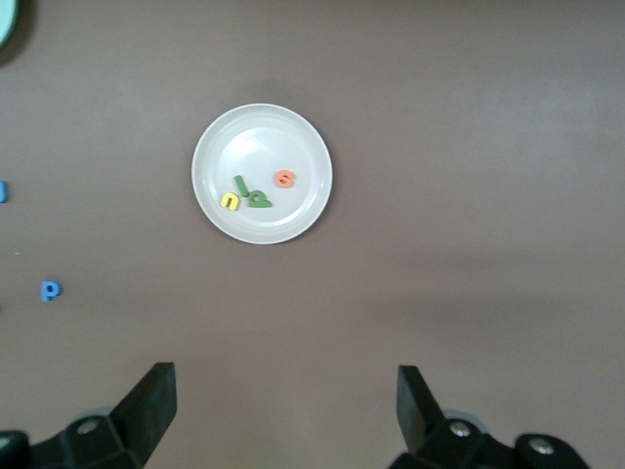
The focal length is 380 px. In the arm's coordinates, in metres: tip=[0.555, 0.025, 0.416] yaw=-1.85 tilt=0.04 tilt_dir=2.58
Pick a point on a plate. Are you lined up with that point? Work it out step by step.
Plate: pixel (261, 168)
Spot straight below the gripper: (308, 233)
Offset right in the picture ~ -0.067 m
Offset up in the picture ~ 0.097 m
Picture right, in the arm's axes = (cos(yaw), sin(yaw)) = (cos(-1.85), sin(-1.85)) = (-0.276, -0.961)
Picture up, in the arm's axes = (-sin(yaw), cos(yaw)) = (0.961, -0.276)
Move = offset right * picture right + offset up * picture up = -0.067 * (-0.276, -0.961) + 0.097 * (0.961, -0.276) = (0.112, 0.038) m
New position = tip + move = (0.555, 0.025) + (0.112, 0.038) = (0.667, 0.063) m
Distance to move = sqrt(0.112**2 + 0.038**2) = 0.118 m
Lined up (within 0.02 m)? 0.118 >= 0.02, so no
